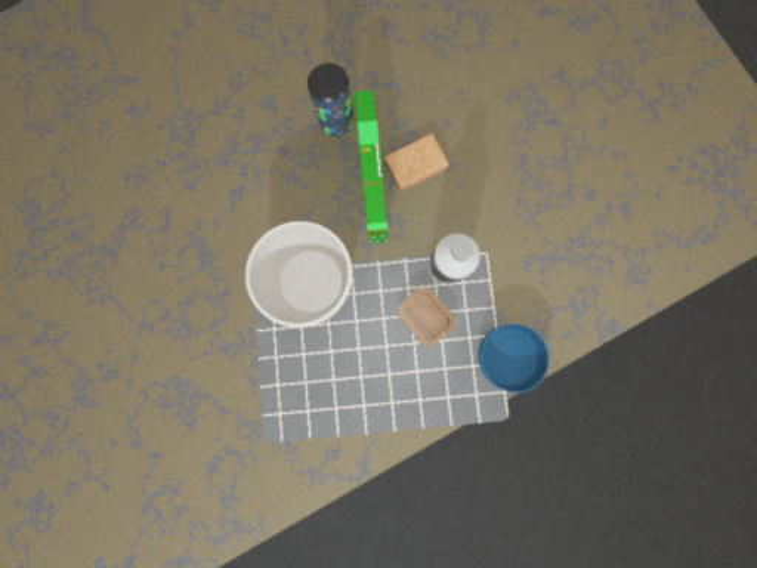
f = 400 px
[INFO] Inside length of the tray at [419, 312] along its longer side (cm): 7
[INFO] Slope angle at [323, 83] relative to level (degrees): 0
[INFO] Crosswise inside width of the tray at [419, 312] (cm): 5
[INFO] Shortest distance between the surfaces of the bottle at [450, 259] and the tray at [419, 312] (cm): 2
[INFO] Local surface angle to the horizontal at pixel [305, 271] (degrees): 0
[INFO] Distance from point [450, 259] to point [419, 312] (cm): 14
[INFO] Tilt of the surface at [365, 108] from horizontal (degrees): 0
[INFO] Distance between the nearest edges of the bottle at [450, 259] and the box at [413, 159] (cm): 12
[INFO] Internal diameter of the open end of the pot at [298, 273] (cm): 15
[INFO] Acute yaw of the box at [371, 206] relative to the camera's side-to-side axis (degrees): 85
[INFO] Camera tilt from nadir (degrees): 6
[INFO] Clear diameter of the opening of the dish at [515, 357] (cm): 11
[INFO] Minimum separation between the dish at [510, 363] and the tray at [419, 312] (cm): 5
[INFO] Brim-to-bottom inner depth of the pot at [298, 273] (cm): 10
